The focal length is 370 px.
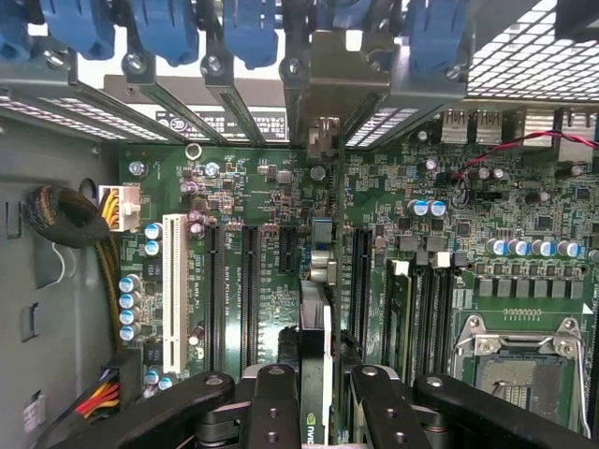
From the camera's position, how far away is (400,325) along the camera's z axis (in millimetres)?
197

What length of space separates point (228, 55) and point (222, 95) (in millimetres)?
15

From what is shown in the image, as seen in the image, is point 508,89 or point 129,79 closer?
point 129,79

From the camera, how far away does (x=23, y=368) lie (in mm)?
147

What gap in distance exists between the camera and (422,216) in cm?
20.6

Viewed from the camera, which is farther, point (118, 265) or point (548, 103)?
point (118, 265)

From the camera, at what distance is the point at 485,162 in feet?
0.661

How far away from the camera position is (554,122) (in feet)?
0.572

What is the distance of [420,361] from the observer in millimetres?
211

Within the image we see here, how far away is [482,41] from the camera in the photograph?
105mm

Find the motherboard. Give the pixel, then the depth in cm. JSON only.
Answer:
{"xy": [430, 263], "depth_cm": 20.0}

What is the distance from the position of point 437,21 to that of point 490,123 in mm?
127

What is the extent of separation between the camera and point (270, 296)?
0.209 m

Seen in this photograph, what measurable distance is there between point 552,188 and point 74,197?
246mm

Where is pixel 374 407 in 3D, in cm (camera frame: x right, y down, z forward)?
(1.8, 4.1, 8.5)

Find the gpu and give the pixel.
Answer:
(317,310)

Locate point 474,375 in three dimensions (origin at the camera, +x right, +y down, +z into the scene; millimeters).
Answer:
(102, 85, 212)

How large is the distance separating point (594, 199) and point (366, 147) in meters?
0.136
